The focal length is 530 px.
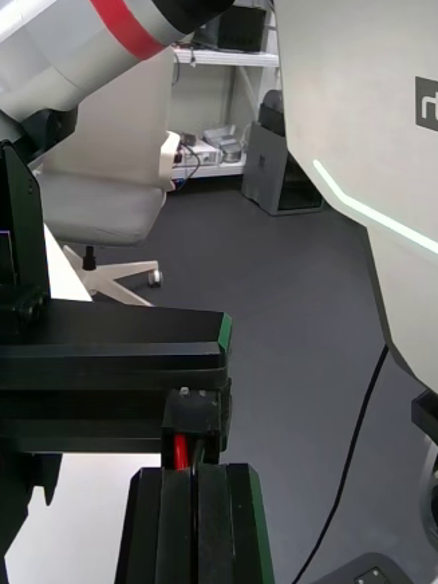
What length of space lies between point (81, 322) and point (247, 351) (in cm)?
204.9

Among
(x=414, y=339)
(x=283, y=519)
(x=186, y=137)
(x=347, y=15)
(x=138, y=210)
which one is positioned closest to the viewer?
(x=347, y=15)

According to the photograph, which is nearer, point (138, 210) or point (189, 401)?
point (189, 401)

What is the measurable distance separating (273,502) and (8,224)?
1.580 metres

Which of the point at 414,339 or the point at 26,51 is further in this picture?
the point at 26,51

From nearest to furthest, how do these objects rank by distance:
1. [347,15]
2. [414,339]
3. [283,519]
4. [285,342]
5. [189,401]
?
[189,401]
[347,15]
[414,339]
[283,519]
[285,342]

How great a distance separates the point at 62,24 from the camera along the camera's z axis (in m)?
0.339

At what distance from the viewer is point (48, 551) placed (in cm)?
45.6

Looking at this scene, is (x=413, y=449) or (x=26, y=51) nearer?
(x=26, y=51)

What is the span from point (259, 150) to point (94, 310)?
3410mm

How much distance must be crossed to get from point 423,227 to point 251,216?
327.5 cm

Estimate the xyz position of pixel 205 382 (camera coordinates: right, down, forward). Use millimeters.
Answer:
(-3, 22, 131)

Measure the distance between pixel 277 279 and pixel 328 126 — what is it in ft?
8.289

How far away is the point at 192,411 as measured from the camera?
0.399 feet

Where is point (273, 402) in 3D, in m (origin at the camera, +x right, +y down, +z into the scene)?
(0.197, 0.395, 1.940)

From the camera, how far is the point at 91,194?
1.823 m

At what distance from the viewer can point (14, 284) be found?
148 millimetres

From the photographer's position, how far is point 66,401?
0.460ft

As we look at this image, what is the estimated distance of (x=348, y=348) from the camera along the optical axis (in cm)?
226.8

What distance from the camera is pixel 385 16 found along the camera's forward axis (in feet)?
0.511

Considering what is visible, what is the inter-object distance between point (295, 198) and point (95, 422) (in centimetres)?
344.7

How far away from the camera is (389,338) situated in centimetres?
27.1

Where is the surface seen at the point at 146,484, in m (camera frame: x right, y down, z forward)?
(-0.014, 0.036, 0.102)
